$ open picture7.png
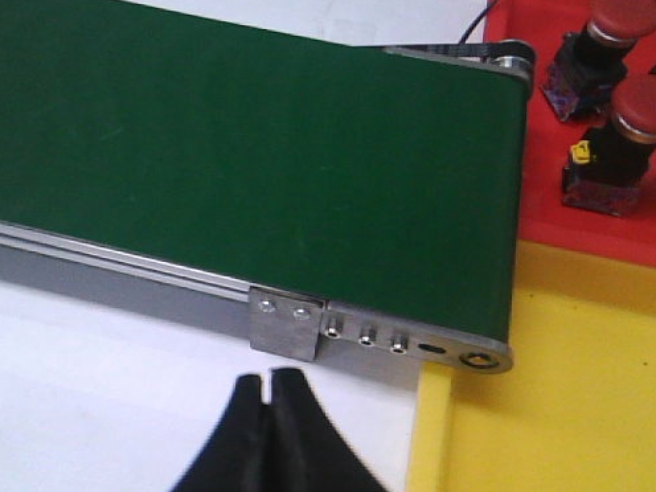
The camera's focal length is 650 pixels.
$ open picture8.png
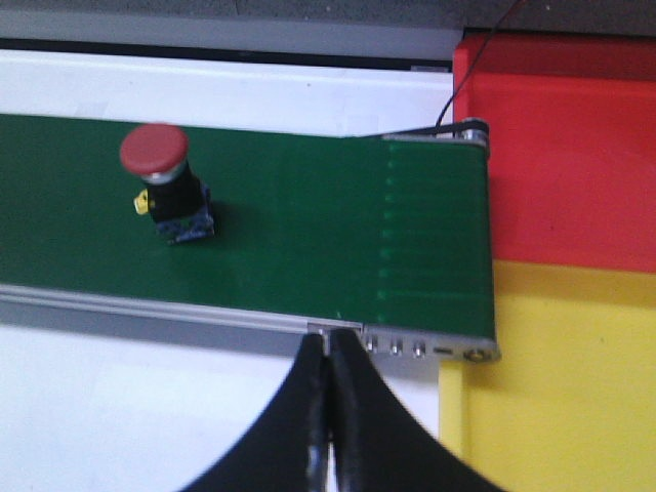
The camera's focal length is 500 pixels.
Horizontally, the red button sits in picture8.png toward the left.
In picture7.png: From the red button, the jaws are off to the left as seen in the photo.
